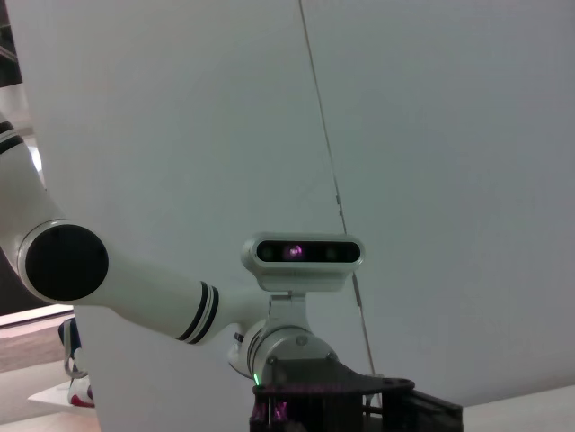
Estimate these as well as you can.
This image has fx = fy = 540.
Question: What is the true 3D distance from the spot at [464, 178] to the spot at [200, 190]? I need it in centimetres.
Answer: 37.2cm

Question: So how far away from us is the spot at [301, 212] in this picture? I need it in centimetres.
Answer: 76.9cm

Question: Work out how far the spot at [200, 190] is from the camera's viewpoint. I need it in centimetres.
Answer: 76.2cm

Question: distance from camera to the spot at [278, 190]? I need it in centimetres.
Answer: 76.6cm

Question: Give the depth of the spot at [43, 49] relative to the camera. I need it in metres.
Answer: 0.747m

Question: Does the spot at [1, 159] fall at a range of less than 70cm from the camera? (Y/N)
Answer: Y

